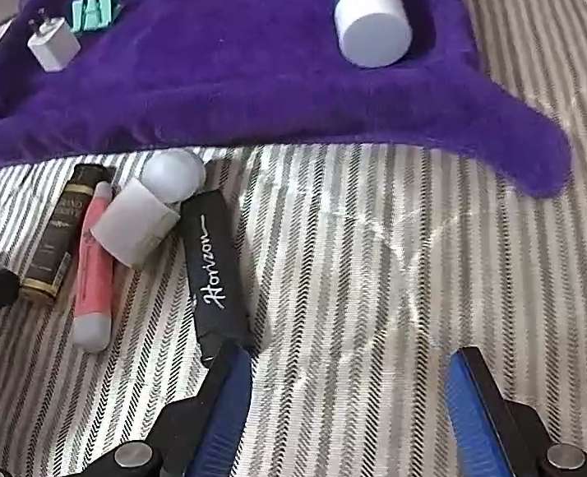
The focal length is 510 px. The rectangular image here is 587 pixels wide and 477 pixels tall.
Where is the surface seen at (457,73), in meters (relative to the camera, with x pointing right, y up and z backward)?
(0.065, 0.066, -0.187)

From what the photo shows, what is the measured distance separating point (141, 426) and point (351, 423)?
8.3cm

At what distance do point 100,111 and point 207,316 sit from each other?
122mm

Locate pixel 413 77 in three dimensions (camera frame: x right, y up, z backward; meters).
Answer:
(0.048, 0.065, -0.193)

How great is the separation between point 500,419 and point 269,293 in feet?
0.422

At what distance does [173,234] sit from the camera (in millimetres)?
230

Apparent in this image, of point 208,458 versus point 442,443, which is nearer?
point 208,458

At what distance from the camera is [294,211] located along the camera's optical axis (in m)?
0.220

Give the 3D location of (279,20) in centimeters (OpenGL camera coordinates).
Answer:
(-1.1, 13.4, -29.0)

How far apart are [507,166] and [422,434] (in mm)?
112

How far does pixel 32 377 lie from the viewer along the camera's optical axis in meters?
0.210

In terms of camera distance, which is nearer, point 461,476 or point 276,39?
point 461,476

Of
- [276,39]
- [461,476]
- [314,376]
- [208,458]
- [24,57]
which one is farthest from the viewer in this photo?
[24,57]

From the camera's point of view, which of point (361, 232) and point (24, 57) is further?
point (24, 57)

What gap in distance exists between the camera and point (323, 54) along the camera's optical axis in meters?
0.262

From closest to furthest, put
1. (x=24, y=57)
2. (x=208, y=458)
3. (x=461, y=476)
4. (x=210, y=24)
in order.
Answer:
(x=208, y=458) → (x=461, y=476) → (x=210, y=24) → (x=24, y=57)

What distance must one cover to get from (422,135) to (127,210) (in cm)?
13.2

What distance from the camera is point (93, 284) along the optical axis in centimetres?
21.4

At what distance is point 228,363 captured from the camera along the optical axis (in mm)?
106

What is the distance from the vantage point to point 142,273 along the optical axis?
0.224 meters

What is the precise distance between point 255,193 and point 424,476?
141 millimetres

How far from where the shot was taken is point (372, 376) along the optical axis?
17.5cm

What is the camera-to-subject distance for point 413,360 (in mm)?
174
